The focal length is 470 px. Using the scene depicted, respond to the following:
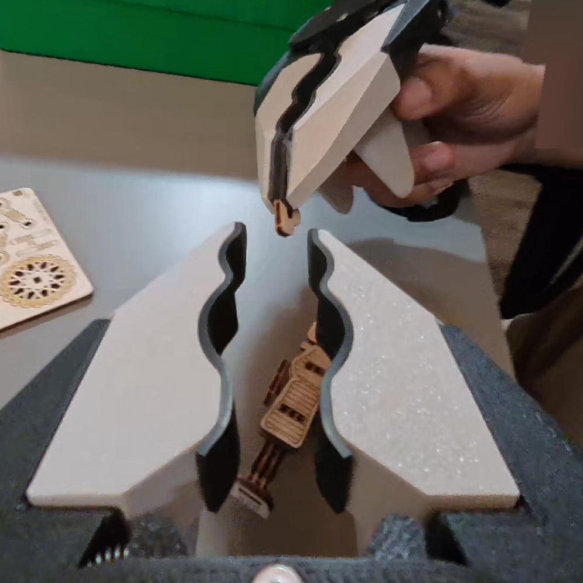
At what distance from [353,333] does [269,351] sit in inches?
5.39

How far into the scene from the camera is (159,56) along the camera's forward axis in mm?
370

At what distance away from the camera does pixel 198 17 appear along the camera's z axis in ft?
1.13

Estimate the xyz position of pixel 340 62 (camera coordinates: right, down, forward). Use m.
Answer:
(0.018, -0.086, 0.174)

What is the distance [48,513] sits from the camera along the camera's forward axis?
2.47 inches

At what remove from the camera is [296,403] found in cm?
16.6

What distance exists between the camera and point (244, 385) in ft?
0.70

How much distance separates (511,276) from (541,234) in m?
0.07

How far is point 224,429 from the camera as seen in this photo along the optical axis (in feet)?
0.24

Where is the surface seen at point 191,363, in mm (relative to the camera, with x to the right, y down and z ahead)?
(-18, 13, 85)

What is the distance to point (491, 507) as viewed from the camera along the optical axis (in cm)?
6.5

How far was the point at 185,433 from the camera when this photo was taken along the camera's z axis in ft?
0.24

